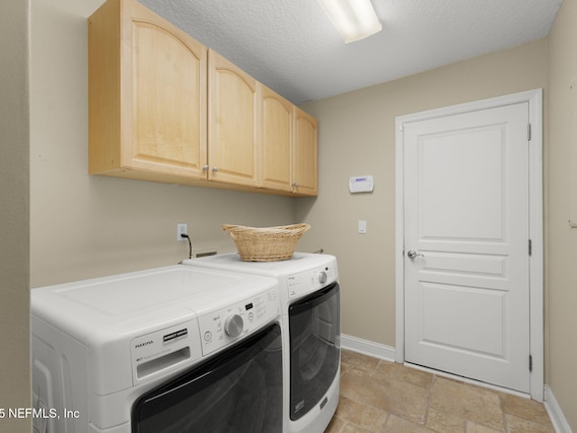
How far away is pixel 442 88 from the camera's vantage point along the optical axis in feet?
7.03

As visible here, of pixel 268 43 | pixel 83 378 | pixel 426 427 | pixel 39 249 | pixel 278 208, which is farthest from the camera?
pixel 278 208

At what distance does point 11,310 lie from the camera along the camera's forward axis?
370mm

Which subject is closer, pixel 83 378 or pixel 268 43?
pixel 83 378

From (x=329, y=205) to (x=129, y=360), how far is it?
7.25 feet

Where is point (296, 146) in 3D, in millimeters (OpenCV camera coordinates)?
(72, -596, 2359)

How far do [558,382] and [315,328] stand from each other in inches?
59.6

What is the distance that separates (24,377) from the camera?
1.23 feet

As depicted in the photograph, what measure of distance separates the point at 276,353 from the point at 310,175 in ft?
5.83

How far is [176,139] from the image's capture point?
142cm

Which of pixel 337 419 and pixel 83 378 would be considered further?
pixel 337 419

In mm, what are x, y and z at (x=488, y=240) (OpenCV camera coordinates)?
(1441, 176, 1974)

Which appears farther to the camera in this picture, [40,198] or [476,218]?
[476,218]

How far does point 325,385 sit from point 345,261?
1241mm

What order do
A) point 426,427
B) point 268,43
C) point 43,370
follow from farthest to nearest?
point 268,43 > point 426,427 > point 43,370

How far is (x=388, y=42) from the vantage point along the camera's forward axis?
185cm

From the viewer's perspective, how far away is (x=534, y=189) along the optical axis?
1.82 meters

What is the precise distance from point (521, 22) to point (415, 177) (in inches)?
43.5

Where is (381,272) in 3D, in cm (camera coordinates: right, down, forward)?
(81, 48, 239)

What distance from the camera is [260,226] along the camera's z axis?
2.44m

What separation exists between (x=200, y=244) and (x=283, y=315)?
1003 mm

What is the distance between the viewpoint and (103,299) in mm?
934

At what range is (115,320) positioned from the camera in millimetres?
725
